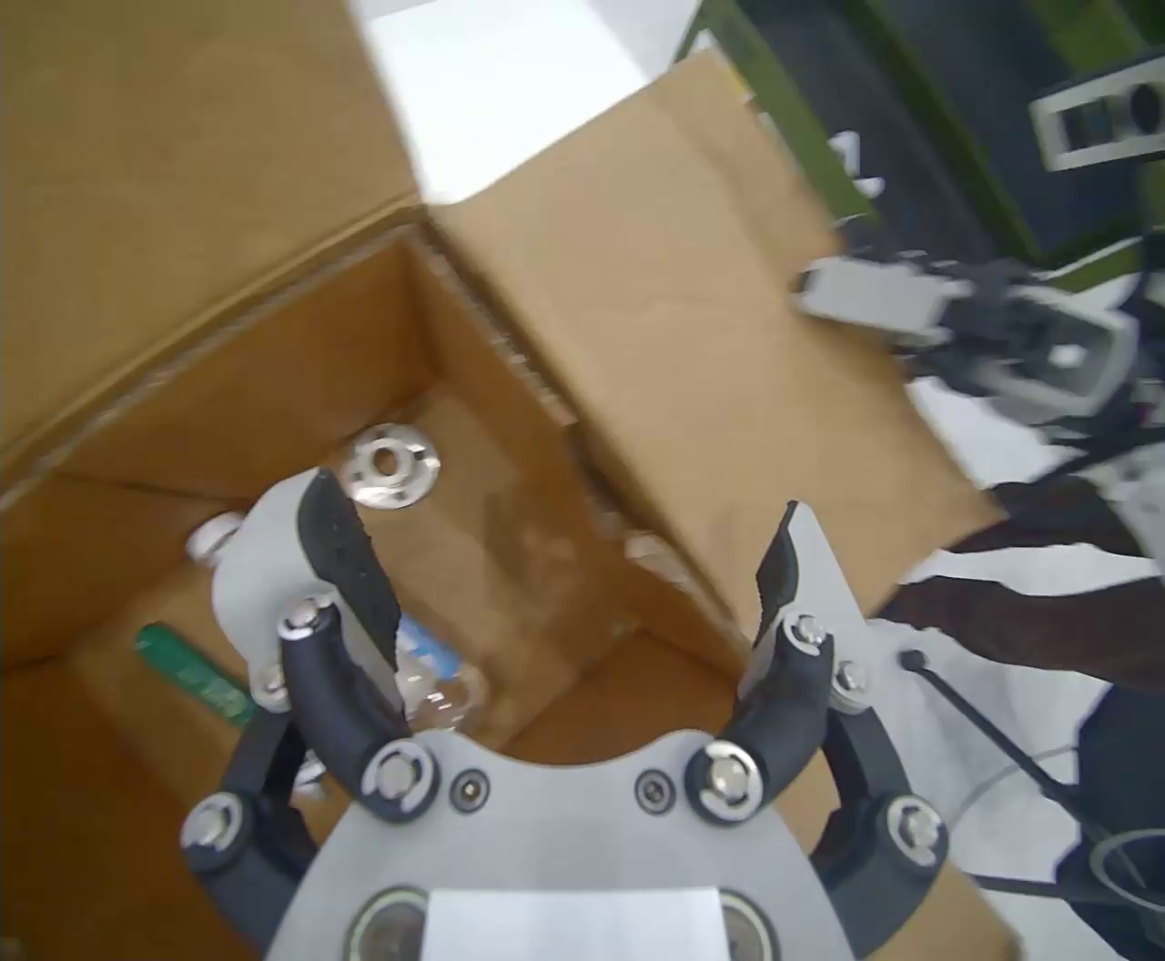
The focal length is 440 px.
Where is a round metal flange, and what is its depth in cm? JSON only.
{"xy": [414, 475], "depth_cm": 28.9}
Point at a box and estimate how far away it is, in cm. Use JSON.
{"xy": [232, 285], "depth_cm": 13.9}
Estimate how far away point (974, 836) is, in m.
1.047
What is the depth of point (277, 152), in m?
0.127
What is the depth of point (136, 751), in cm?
24.1
